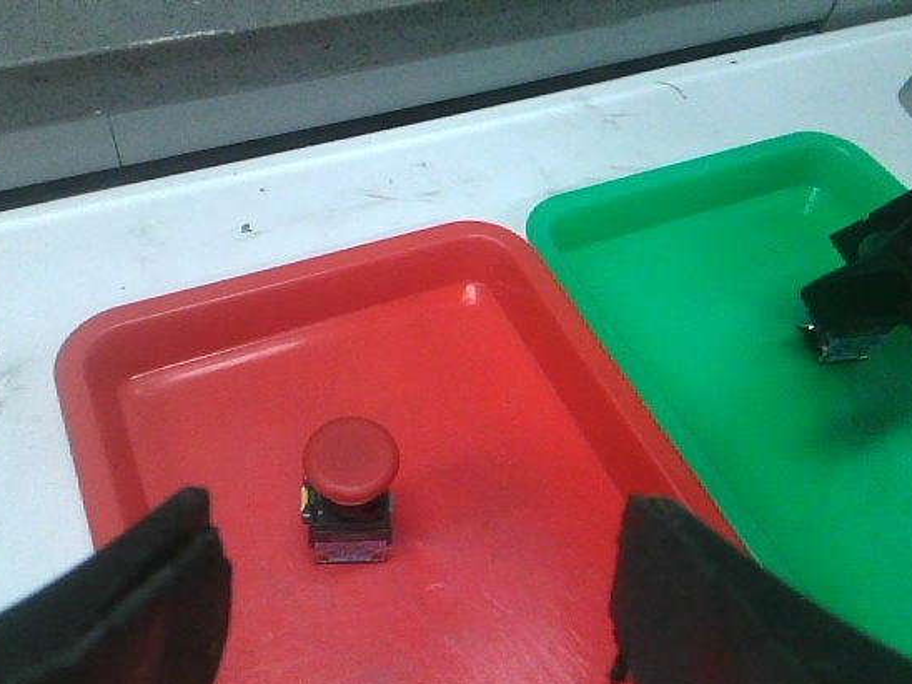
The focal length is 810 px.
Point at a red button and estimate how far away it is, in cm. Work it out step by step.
Location: (351, 456)
Edges: (319, 492), (382, 428)
Apparent size = sqrt((382 - 319)^2 + (492 - 428)^2) = 90 px
Physical size: about 3.6 cm
Distance from the camera = focal length * physical size / apparent size = 810 * 3.6 / 90 = 32.4 cm
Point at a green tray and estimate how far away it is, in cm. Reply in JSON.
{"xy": [832, 465], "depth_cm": 43.3}
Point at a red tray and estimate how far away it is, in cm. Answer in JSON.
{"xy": [443, 666], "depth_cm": 35.1}
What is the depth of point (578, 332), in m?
0.436
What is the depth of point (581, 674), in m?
0.354
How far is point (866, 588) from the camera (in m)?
0.391
